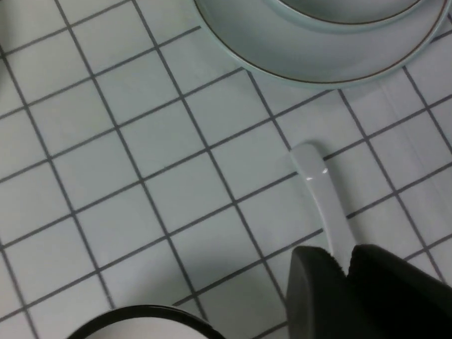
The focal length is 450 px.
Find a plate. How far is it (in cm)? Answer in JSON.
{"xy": [313, 59], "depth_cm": 29.5}
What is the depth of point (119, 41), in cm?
30.6
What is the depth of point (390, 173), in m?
0.294
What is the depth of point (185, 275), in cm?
28.0
